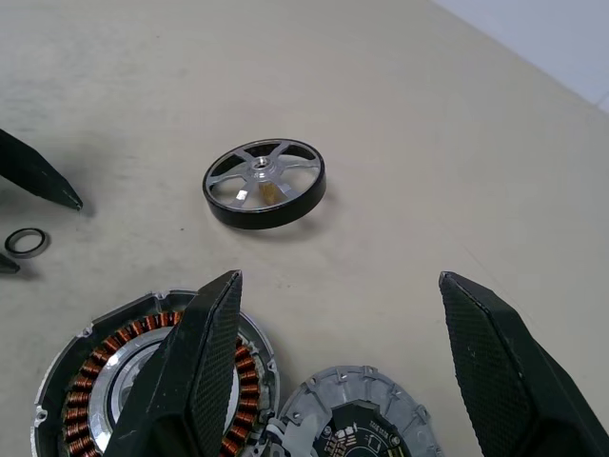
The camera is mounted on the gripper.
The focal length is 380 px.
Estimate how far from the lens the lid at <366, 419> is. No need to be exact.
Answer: 5 inches
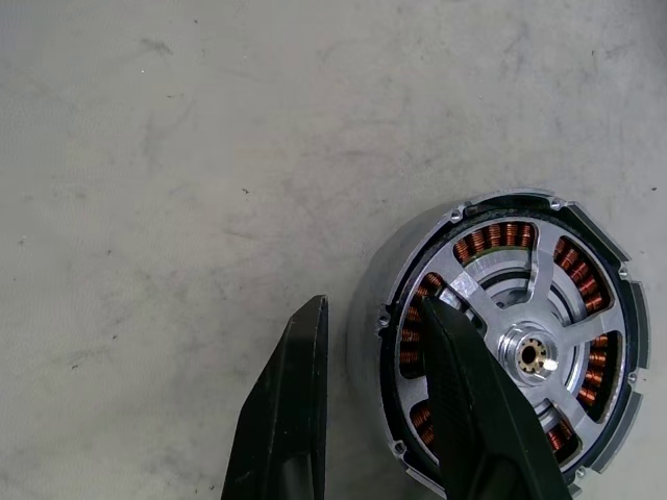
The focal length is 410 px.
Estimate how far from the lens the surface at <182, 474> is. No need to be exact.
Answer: 4 inches
